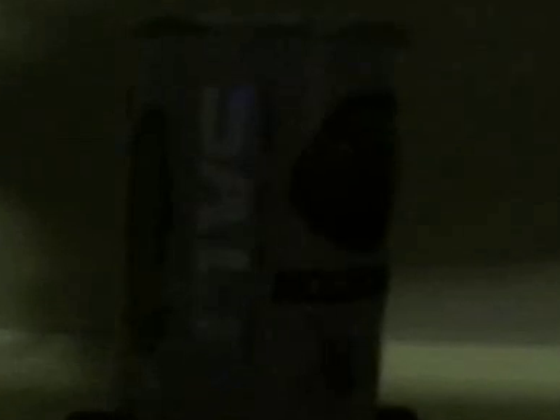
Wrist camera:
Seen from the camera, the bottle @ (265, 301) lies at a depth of 15.2 centimeters.
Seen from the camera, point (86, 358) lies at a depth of 55.2 centimeters.
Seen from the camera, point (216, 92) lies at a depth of 15.3 centimeters.
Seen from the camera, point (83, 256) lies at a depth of 44.1 centimeters.
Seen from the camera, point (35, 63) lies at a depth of 28.9 centimeters.
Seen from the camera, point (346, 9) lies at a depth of 27.6 centimeters.
